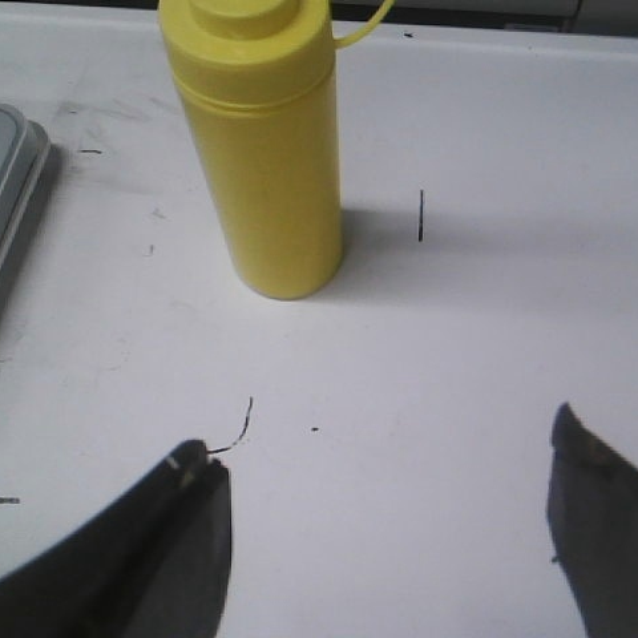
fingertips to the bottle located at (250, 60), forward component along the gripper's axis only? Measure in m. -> roughly 0.138 m
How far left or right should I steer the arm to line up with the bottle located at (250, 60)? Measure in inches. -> 1.8 in left
